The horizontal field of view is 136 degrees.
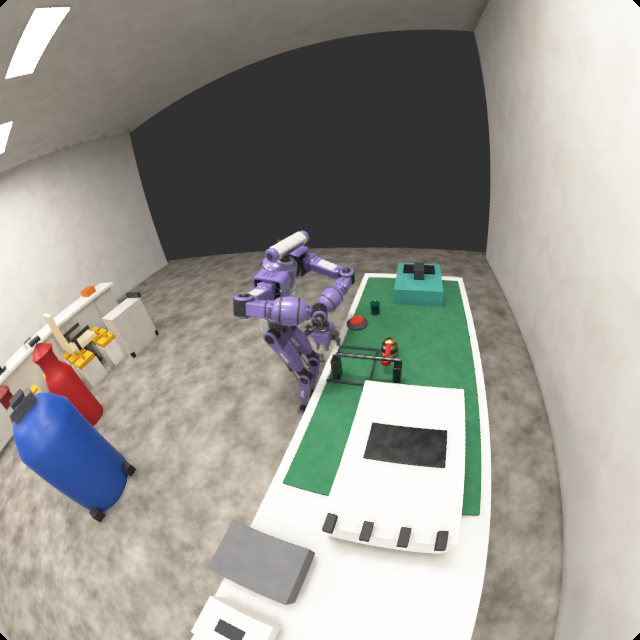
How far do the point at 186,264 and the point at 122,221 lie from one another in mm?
2282

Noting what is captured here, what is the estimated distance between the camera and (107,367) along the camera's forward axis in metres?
3.296

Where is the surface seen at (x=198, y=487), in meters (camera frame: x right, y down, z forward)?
(-0.989, 1.363, 1.749)

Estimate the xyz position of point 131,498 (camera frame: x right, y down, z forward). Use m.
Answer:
(-1.674, 1.585, 1.608)

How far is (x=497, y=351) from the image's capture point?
8.101 ft

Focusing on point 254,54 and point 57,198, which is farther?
point 57,198

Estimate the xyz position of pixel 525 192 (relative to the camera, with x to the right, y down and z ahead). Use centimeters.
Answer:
(238.8, -148.1, 224.8)

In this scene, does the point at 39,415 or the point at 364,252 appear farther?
the point at 364,252

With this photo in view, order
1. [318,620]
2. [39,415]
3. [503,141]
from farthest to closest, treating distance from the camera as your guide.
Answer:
1. [503,141]
2. [39,415]
3. [318,620]

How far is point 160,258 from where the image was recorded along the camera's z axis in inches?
275.85

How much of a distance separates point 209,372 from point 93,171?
6.312 meters

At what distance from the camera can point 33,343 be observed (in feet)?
5.615

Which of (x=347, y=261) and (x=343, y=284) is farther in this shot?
(x=347, y=261)

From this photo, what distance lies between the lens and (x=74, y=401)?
210.2 centimetres

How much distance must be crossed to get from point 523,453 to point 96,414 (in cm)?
443.8

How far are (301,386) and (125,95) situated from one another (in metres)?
5.791

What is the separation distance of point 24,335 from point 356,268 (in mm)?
7221

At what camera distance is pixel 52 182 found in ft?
10.997

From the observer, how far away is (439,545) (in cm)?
50.0

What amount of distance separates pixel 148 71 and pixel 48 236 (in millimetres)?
4130

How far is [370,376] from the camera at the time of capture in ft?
4.512

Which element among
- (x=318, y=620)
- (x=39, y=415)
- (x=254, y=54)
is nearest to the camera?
(x=318, y=620)

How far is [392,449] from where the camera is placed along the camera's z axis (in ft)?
2.679
